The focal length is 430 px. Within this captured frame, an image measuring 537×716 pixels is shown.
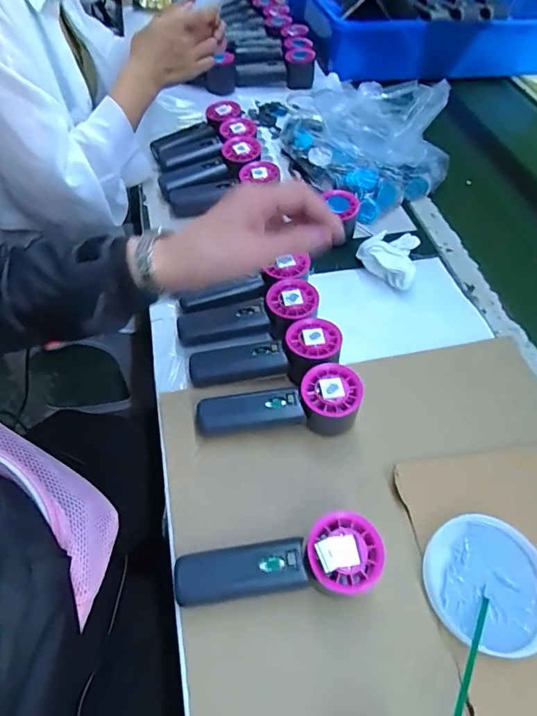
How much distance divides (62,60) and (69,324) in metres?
0.45

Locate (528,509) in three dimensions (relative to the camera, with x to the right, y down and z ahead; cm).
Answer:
(22.8, 13.3, 37.6)

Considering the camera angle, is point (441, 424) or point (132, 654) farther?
point (441, 424)

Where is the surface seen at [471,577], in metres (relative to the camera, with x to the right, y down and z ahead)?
(0.169, 0.183, 0.356)

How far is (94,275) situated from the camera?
0.34m

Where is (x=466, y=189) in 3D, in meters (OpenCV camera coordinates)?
(0.336, -0.286, 0.727)

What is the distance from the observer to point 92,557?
39.9cm

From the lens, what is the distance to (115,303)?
33.3cm

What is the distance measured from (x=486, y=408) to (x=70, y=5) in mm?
847

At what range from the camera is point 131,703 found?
1.481ft

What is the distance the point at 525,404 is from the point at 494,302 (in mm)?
135

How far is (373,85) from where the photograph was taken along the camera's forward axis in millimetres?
722

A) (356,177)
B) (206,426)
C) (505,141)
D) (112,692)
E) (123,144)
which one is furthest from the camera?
(505,141)

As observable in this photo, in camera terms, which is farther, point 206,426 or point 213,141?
point 213,141

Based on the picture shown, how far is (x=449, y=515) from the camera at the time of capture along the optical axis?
14.96 inches

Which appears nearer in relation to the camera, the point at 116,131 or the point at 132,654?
the point at 132,654

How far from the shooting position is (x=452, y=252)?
2.000 ft

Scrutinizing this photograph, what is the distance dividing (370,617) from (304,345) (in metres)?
0.25

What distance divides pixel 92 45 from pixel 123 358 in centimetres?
57.4

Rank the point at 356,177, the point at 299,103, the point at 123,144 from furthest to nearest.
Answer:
the point at 299,103
the point at 356,177
the point at 123,144

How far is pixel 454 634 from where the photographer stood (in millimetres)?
331

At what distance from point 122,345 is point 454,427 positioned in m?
0.68

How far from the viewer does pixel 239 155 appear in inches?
24.36
